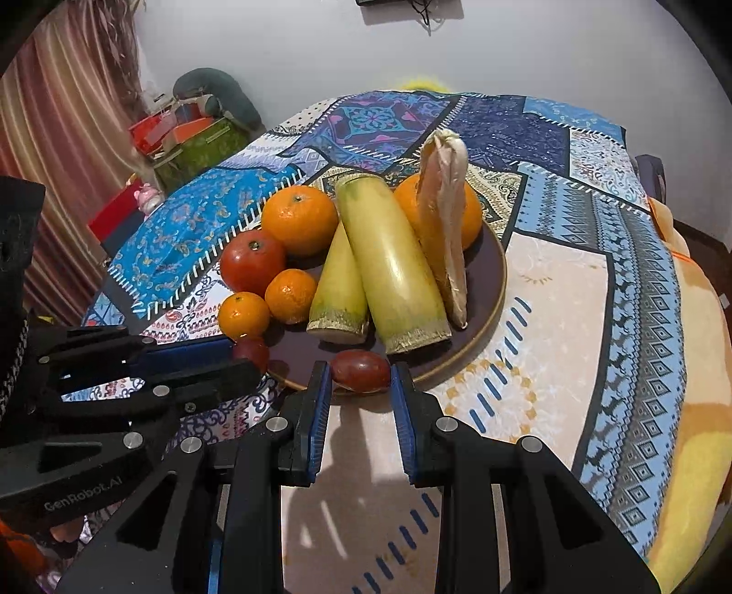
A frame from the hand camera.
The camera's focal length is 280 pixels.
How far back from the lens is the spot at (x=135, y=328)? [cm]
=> 20.8 centimetres.
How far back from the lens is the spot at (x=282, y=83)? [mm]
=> 1068 millimetres.
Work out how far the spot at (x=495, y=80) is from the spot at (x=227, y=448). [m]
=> 1.336 metres.
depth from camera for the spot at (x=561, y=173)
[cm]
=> 24.9 centimetres.
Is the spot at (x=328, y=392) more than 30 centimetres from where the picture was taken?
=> No.
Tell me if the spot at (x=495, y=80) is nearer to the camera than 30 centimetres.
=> No.
